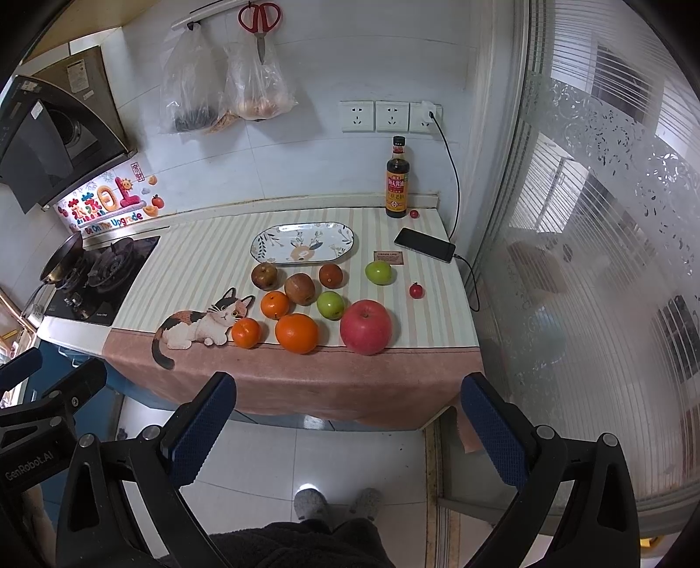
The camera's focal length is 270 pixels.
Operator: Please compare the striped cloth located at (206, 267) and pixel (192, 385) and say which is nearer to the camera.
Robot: Pixel (192, 385).
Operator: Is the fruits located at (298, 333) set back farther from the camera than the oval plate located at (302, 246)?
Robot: No.
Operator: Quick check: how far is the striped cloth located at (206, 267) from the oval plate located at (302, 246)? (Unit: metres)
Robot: Approx. 0.29 m.
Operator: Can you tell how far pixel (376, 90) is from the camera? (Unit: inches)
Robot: Approx. 21 in.
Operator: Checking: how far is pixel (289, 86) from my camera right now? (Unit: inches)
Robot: Approx. 18 in.
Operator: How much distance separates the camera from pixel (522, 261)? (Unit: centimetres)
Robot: Approx. 52 cm.
